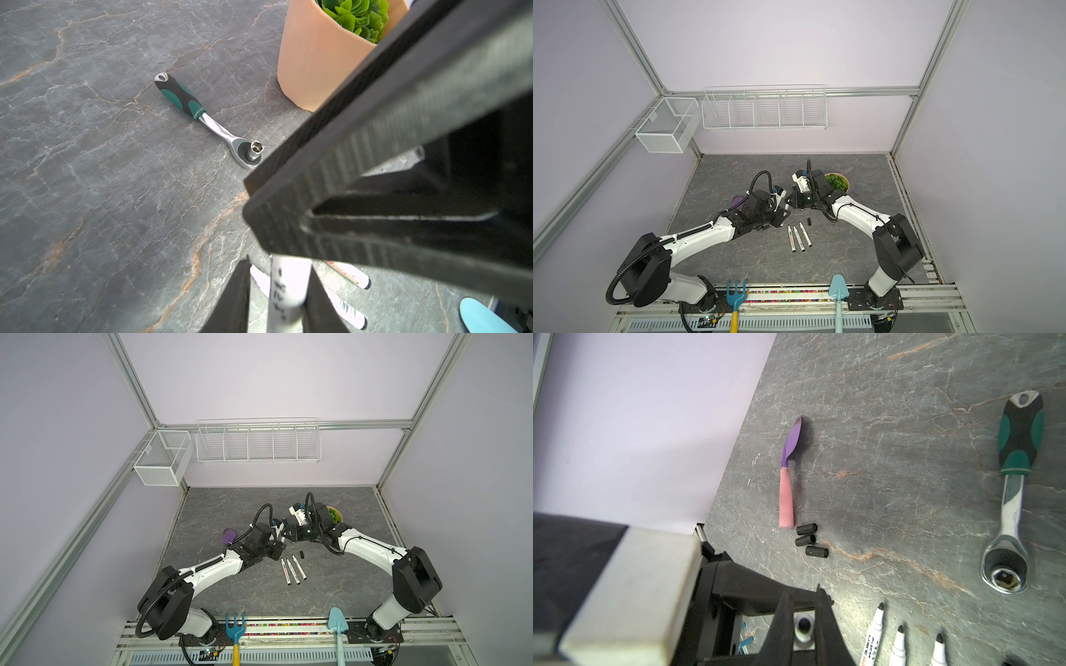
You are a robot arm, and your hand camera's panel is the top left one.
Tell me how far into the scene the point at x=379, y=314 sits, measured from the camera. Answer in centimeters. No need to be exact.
approx. 21cm
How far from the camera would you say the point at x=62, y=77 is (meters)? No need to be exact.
approx. 0.21m
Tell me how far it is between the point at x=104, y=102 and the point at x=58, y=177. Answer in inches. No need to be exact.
approx. 3in
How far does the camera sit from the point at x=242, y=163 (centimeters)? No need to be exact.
approx. 22cm
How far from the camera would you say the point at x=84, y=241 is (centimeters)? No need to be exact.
approx. 17cm
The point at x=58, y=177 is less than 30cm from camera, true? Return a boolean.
true
